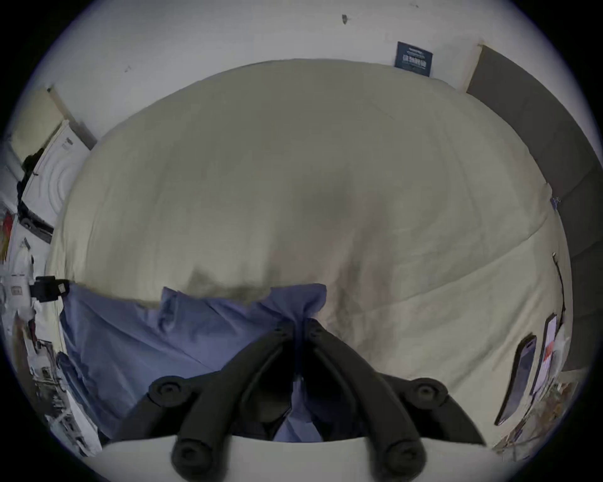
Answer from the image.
(1) Would you say the spot at pixel <181, 174> is behind the spot at pixel <232, 340>, depth-wise, from the camera's view?
Solution: yes
(2) how far is it the spot at pixel <181, 174> to the spot at pixel <234, 209>
Give it in metres.
Solution: 0.120 metres
(3) What is the distance between the camera and the spot at pixel <401, 259>, in metres?
Solution: 0.144 metres
(4) What depth does the camera see the spot at pixel <282, 258> at, in metres?
Solution: 0.153 metres
(5) Give me the depth of the spot at pixel <193, 363>. Give it in metres.
Solution: 0.136 metres
(6) How far away does the spot at pixel <338, 345> sit from the point where this was shot, in metres?
Solution: 0.073 metres
(7) How much distance separates the camera from the spot at pixel <234, 209>, in metres?
Solution: 0.173 metres
